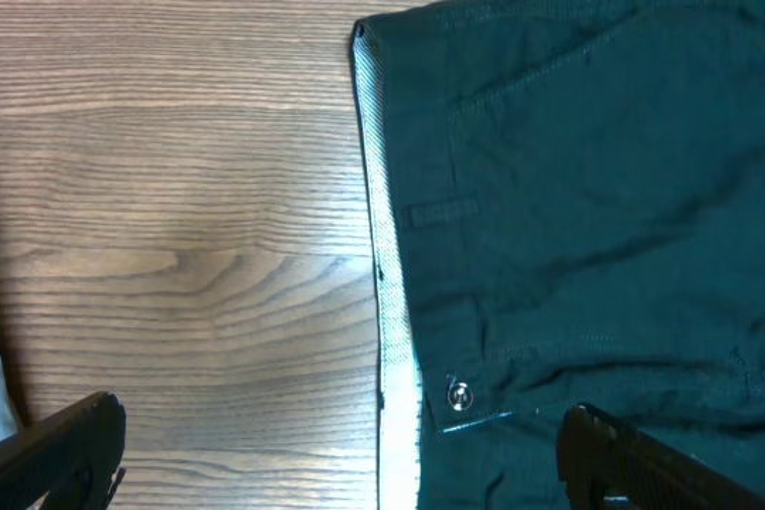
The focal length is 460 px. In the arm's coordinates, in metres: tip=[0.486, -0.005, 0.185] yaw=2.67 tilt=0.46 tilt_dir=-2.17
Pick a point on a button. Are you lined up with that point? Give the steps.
Button: at (458, 394)
Where the gripper would land: (324, 311)
Offset right in the image ≈ 0.082 m
Offset up in the image ≈ -0.050 m
Image right, in the arm's axes = (cos(yaw), sin(yaw)) = (cos(2.67), sin(2.67)) = (-0.891, 0.454)
Image up, in the arm's axes = (-sin(yaw), cos(yaw)) = (-0.454, -0.891)
Move = offset right × image right + offset up × image up = 0.082 × (-0.891, 0.454) + (-0.050) × (-0.454, -0.891) = (-0.050, 0.082) m
Goal = tip + move = (0.486, -0.005) + (-0.050, 0.082) = (0.436, 0.077) m
Distance to move = √((-0.050)² + 0.082²) = 0.096 m
Lined up (within 0.02 m)? 0.096 ≥ 0.02, so no
